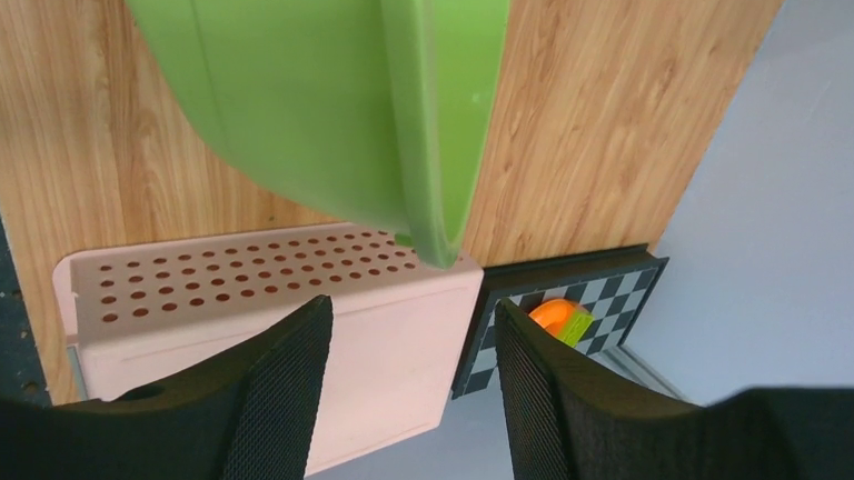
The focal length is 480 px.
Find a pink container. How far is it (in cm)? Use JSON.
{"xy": [165, 302], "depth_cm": 28.1}
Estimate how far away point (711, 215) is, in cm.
61.9
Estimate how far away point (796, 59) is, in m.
0.53
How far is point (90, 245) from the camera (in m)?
0.30
